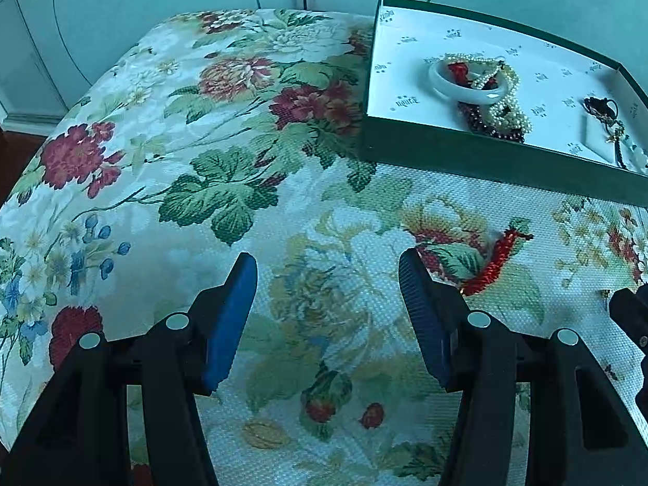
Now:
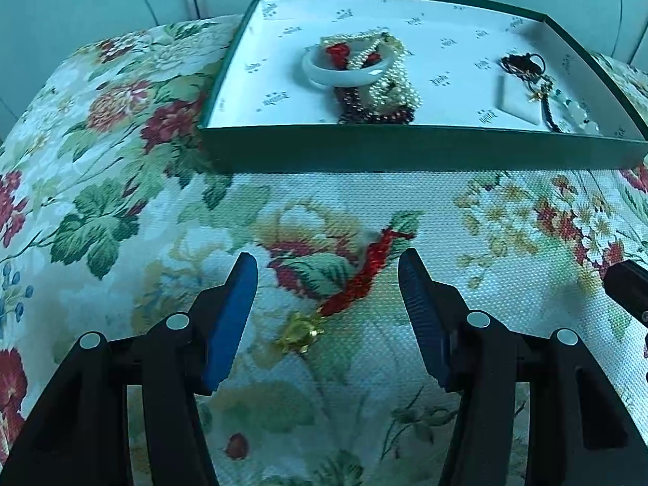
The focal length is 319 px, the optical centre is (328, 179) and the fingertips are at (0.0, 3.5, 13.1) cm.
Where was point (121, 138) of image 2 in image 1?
[247, 110]
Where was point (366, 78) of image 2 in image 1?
[487, 99]
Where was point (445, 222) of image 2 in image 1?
[547, 231]
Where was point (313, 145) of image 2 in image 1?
[452, 149]
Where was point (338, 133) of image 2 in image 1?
[473, 142]
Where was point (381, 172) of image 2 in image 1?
[500, 182]
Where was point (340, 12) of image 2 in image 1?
[450, 31]
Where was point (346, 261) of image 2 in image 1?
[478, 253]
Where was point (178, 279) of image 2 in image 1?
[325, 253]
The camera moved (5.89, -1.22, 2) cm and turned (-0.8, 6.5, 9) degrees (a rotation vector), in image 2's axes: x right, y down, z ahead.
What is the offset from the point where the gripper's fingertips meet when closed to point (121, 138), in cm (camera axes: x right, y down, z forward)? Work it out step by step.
In image 1: (247, 110)
Lens distortion: too large to triangulate
Depth by eye ≈ 19.5 cm
Right of the camera ≈ -15.1 cm
Down from the camera ≈ -3.0 cm
Offset = (right, down, depth) − fingertips = (-15.1, -3.0, 19.5) − (0.0, 3.5, 13.1) = (-15.1, -6.5, 6.4) cm
Between the fingers? no
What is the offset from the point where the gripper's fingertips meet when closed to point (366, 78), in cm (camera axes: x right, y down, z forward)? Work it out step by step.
In image 1: (487, 99)
Lens distortion: too large to triangulate
Depth by eye ≈ 20.3 cm
Right of the camera ≈ 2.5 cm
Down from the camera ≈ -6.7 cm
Offset = (right, down, depth) − fingertips = (2.5, -6.7, 20.3) − (0.0, 3.5, 13.1) = (2.5, -10.2, 7.2) cm
Between the fingers? no
